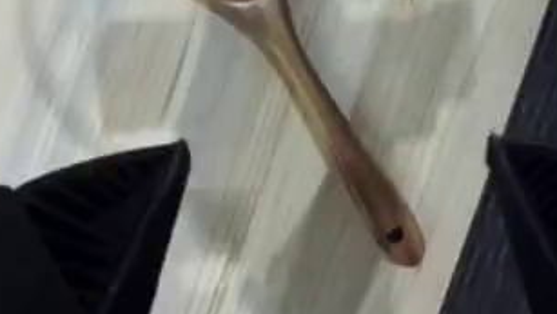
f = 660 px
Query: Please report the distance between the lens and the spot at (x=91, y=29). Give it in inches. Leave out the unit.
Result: 13
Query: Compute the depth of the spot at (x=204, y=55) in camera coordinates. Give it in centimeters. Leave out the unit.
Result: 33
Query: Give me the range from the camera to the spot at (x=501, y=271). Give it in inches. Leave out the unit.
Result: 52
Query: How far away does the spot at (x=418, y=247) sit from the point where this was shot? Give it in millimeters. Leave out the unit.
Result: 343
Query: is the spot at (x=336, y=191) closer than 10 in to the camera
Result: No
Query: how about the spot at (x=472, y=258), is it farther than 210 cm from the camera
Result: No
